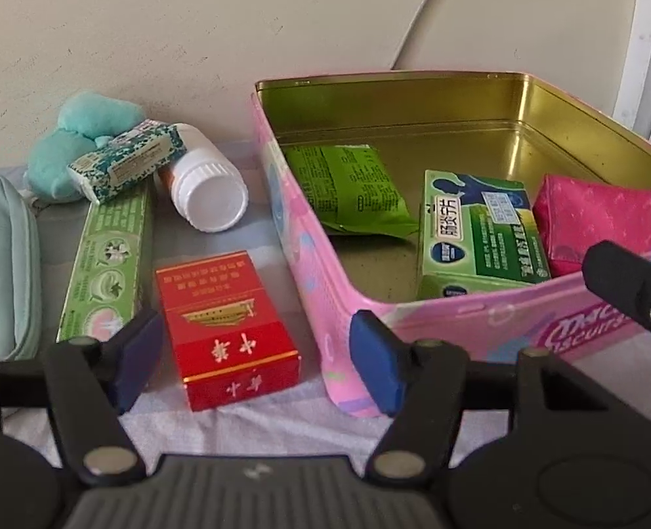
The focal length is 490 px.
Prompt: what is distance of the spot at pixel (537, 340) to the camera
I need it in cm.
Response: 22.4cm

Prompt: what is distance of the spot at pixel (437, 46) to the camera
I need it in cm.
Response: 46.8cm

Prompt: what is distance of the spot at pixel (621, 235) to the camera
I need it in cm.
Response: 28.9cm

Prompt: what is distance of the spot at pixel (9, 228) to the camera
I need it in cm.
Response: 29.1cm

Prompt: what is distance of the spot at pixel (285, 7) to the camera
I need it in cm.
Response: 40.3cm

